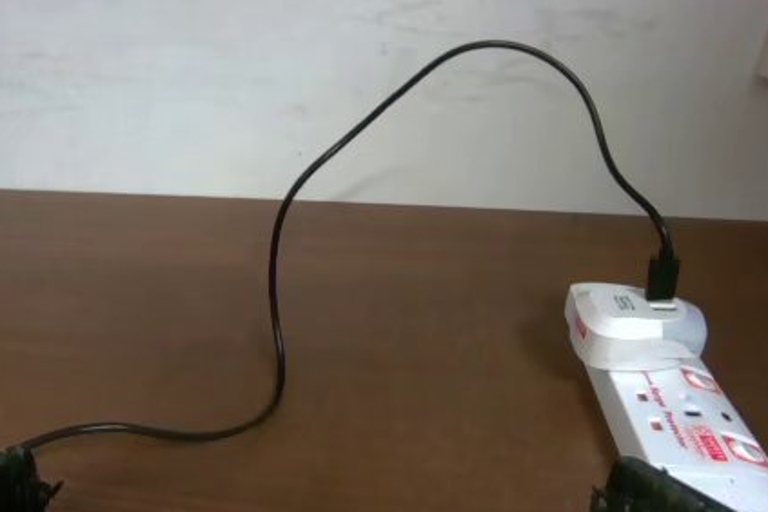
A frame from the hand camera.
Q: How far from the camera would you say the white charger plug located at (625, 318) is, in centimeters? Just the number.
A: 35.2
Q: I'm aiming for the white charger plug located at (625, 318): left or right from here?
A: right
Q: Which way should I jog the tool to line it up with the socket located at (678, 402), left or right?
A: right
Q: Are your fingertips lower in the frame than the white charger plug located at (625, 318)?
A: yes
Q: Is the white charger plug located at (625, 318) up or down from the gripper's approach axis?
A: down
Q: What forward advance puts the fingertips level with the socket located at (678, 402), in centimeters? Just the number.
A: 18.1
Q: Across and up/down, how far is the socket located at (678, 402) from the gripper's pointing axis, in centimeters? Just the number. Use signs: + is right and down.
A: 18.5, 12.3
